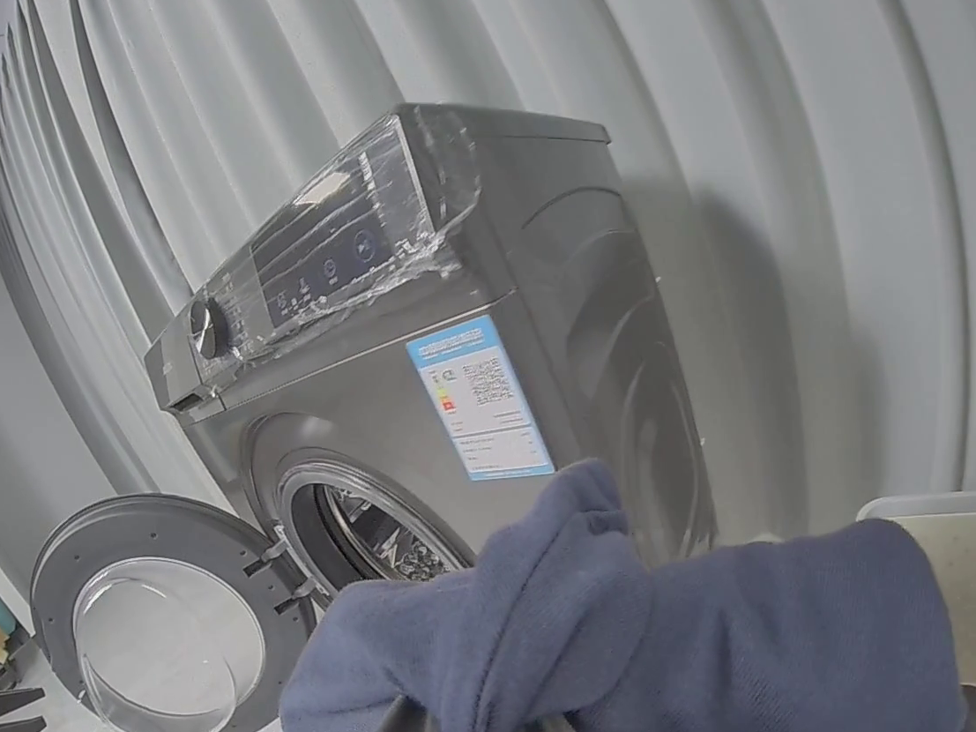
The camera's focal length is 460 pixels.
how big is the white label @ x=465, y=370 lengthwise 109 millimeters
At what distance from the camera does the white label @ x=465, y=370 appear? 285 millimeters
